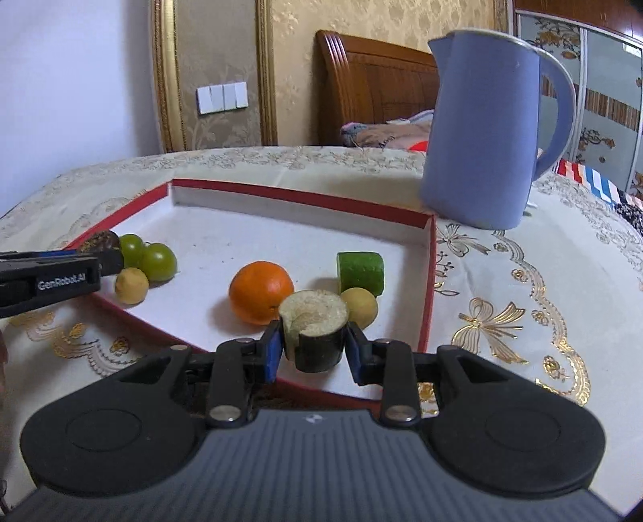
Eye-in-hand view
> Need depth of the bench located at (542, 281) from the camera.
22.4 centimeters.
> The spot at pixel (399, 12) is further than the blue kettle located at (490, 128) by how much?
87.1 centimeters.
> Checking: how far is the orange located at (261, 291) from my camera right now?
18.0 centimeters.
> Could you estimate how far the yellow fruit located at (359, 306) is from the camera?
18.1 centimeters.
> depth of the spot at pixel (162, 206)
34.0 centimeters.
